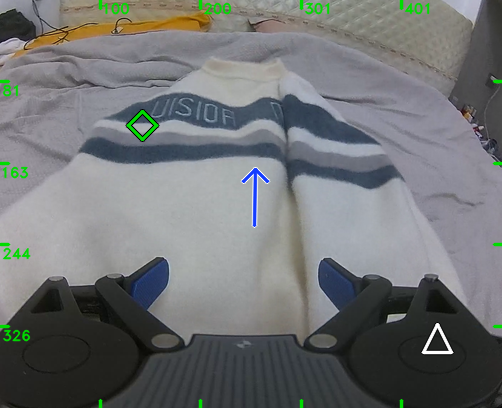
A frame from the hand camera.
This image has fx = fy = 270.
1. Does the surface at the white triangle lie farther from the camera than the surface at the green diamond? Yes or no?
no
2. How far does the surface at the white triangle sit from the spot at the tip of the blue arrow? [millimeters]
254 mm
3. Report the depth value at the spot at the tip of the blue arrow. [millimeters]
291 mm
